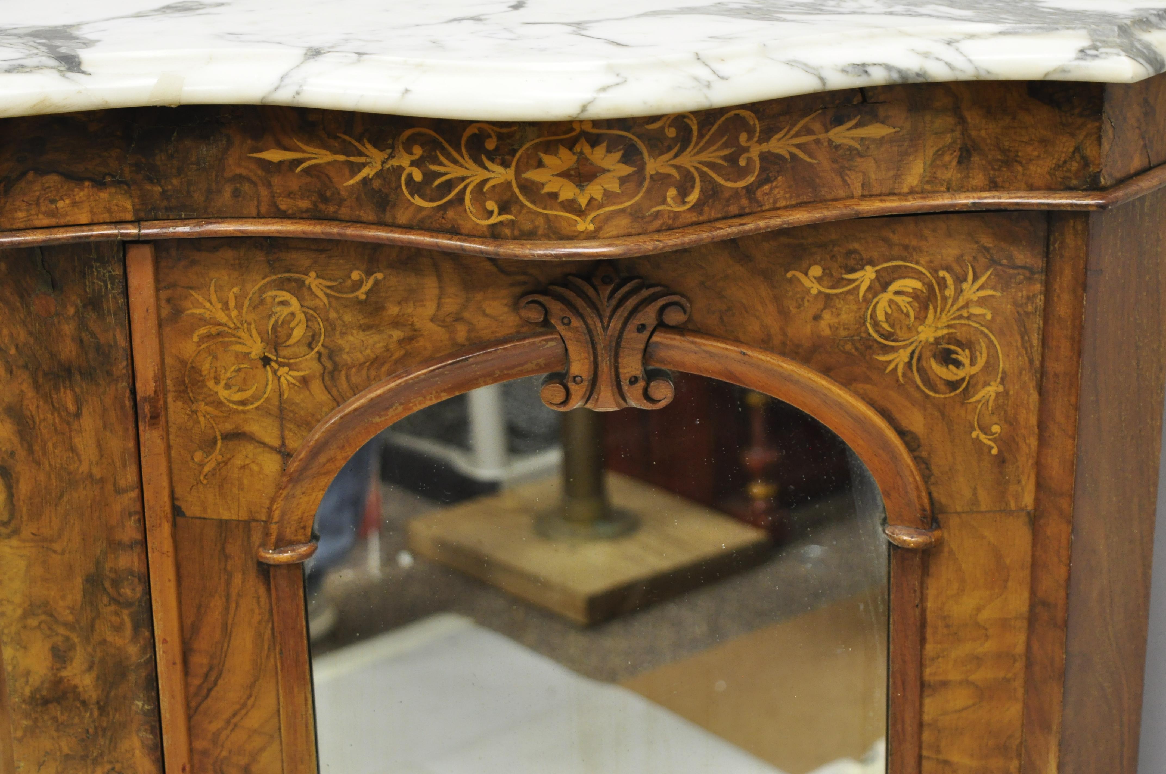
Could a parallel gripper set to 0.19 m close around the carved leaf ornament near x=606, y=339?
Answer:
Yes.
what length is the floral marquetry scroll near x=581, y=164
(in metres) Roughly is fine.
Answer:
I'd say 0.37 m.
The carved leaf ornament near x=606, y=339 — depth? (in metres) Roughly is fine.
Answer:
It's about 1.22 m away.
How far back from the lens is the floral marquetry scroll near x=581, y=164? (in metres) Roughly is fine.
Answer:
Approximately 1.12 m.
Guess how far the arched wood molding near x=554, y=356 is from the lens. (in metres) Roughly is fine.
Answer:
Depth: 1.23 m.
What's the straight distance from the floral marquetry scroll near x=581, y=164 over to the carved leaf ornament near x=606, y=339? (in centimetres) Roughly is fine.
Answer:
Straight line: 14 cm.
